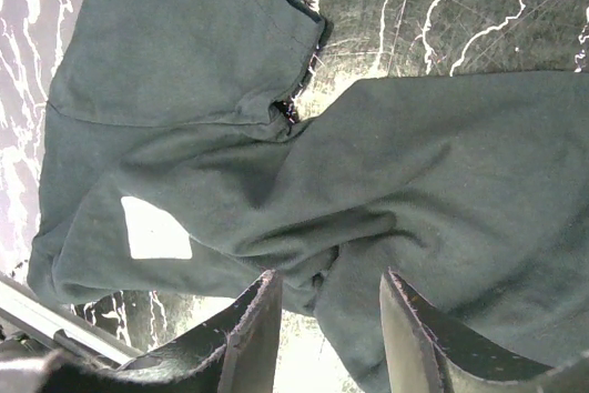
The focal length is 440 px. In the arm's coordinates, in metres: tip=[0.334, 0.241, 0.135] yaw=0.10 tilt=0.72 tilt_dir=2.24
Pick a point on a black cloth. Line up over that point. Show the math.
Black cloth: pixel (521, 195)
Spot straight below the gripper: (420, 203)
Gap right in the image: about 0.054 m
Gap up in the image: about 0.010 m
Image right, in the arm's axes = (cos(yaw), sin(yaw)) = (cos(0.10), sin(0.10)) = (0.995, 0.100)
Image up, in the arm's axes = (-sin(yaw), cos(yaw)) = (-0.100, 0.995)
Move = gap right * image right + gap up * image up = 0.054 * (0.995, 0.100) + 0.010 * (-0.100, 0.995) = (0.053, 0.015) m
Goal = tip + move = (0.334, 0.241) + (0.053, 0.015) = (0.387, 0.256) m
Distance to move = sqrt(0.053^2 + 0.015^2) = 0.055 m
Lined up already (within 0.02 m)? 0.055 >= 0.02, so no
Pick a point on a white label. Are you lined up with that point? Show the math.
White label: pixel (156, 235)
Spot straight below the gripper: (420, 203)
Gap right in the image: about -0.193 m
Gap up in the image: about -0.038 m
Image right, in the arm's axes = (cos(yaw), sin(yaw)) = (cos(0.10), sin(0.10)) = (0.995, 0.100)
Image up, in the arm's axes = (-sin(yaw), cos(yaw)) = (-0.100, 0.995)
Move = gap right * image right + gap up * image up = -0.193 * (0.995, 0.100) + (-0.038) * (-0.100, 0.995) = (-0.188, -0.057) m
Goal = tip + move = (0.334, 0.241) + (-0.188, -0.057) = (0.146, 0.184) m
Distance to move = sqrt((-0.188)^2 + (-0.057)^2) = 0.196 m
Lined up (within 0.02 m)? 0.196 >= 0.02, so no
